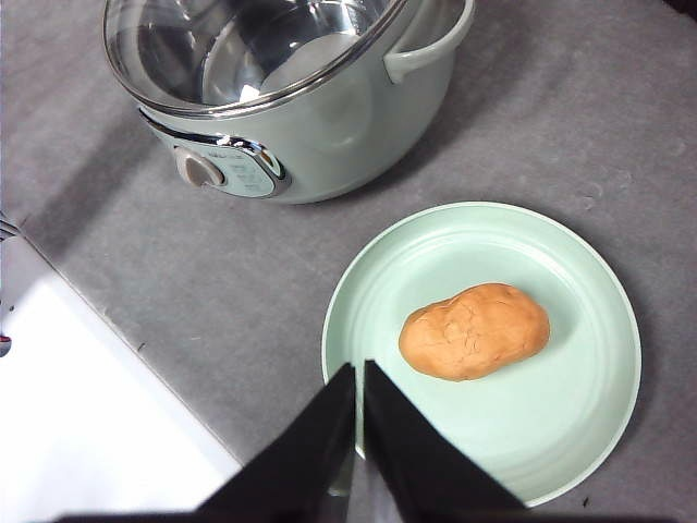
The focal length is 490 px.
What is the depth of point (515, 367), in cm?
32.5
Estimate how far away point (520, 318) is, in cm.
29.2
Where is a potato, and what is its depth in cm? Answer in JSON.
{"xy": [487, 327], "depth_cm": 29.3}
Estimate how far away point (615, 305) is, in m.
0.306
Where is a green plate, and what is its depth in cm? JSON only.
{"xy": [540, 422], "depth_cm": 31.0}
